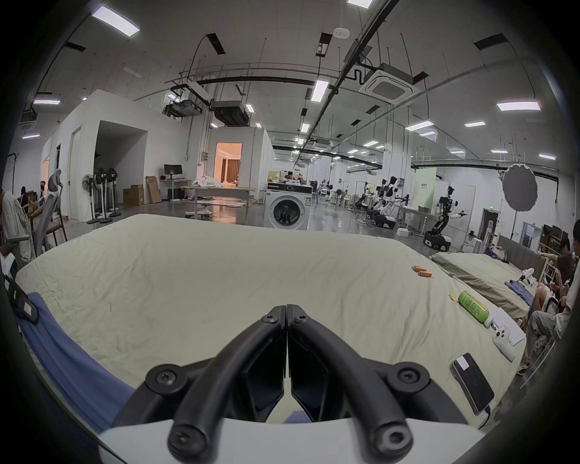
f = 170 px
the depth at the spot at pixel [289, 139]?
Estimated at 27.5 feet.
Camera distance of the spot at pixel [150, 272]?
Somewhere near 1.4 feet.
Tell me how far into the scene the spot at pixel [251, 86] sits, measured from the camera.
Around 18.4 feet.
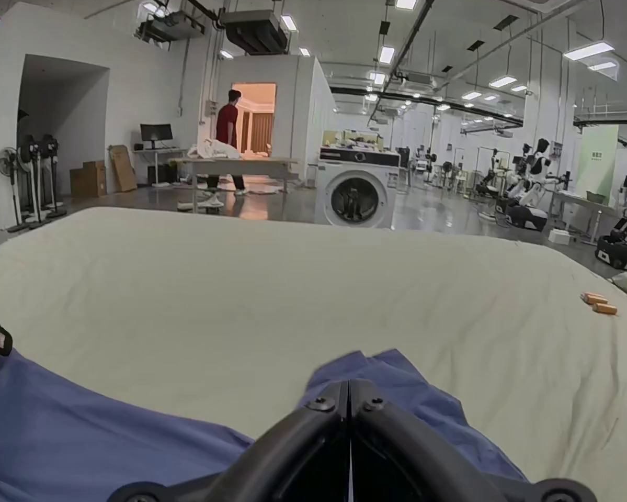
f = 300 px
the depth at the spot at pixel [513, 89]?
Estimated at 20.5 feet.
Camera distance of the spot at pixel [475, 44]?
Somewhere near 22.4 feet.
Tell me how far into the scene the spot at pixel [607, 164] sits, measured from the camera.
Around 9.9 feet.
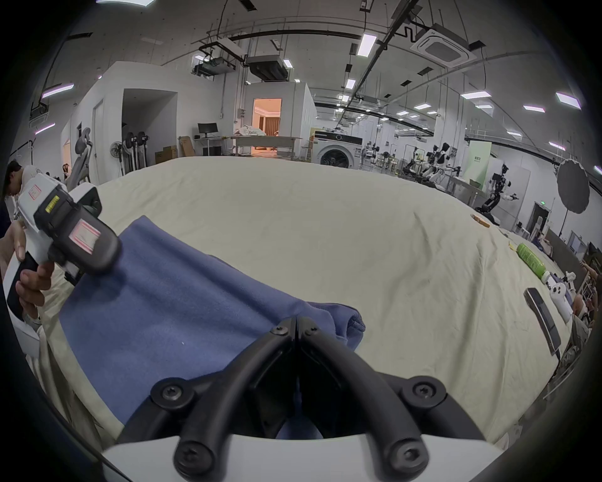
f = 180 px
the depth at the spot at pixel [182, 148]?
Estimated at 13.5 feet.
Camera distance of the spot at pixel [252, 190]?
Somewhere near 1.3 feet.
Tell me how far into the scene the spot at pixel [340, 93] sits, measured from the camera.
Around 20.4 feet.
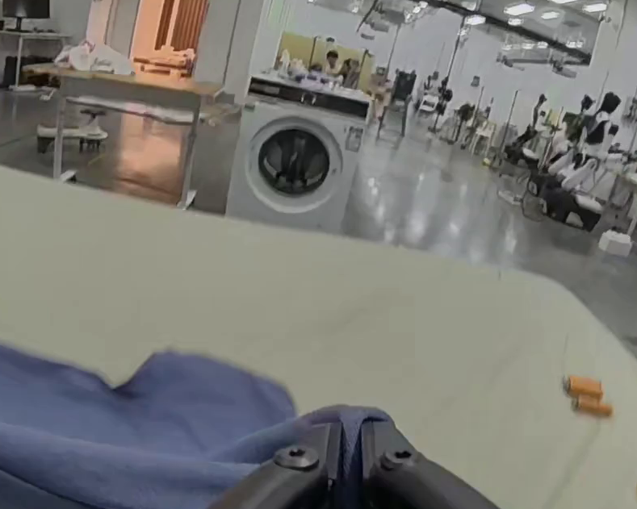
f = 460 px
the depth at the spot at pixel [16, 4]?
Estimated at 14.3 feet.
Camera distance of the spot at pixel [127, 128]?
Somewhere near 14.1 feet.
Tell me how far into the scene the spot at pixel [216, 131] sits, measured from the camera.
Around 17.6 feet.
